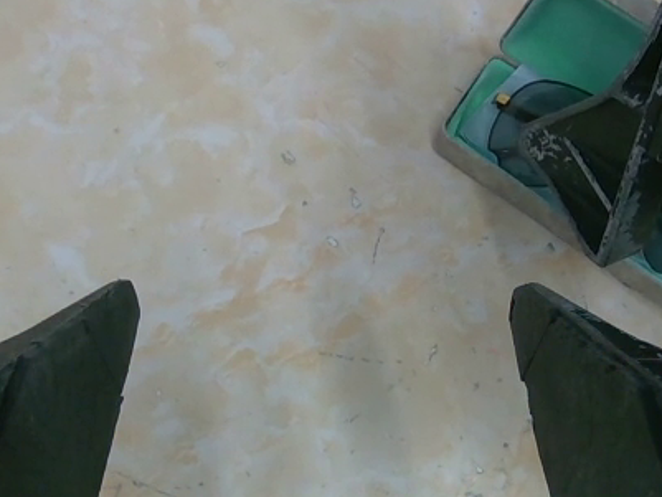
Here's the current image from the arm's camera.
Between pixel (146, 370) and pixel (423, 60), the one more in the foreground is pixel (146, 370).
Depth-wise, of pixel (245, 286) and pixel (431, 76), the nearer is pixel (245, 286).
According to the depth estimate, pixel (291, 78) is 330 millimetres from the camera.
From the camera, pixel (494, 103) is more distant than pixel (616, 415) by 236 millimetres.
